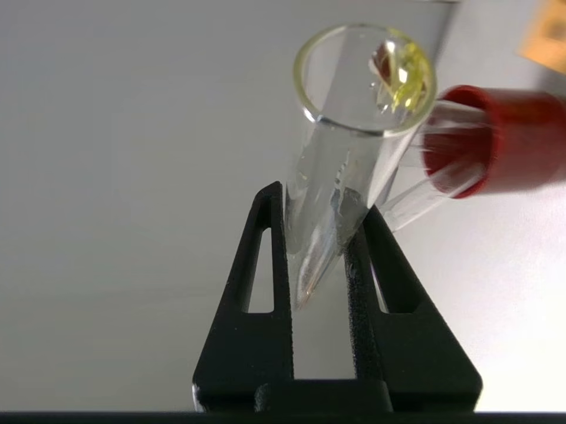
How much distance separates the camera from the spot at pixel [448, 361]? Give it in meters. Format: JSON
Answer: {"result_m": 0.071}
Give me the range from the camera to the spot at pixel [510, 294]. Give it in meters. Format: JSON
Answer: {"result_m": 0.347}
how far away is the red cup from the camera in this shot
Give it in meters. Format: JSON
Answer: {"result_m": 0.250}
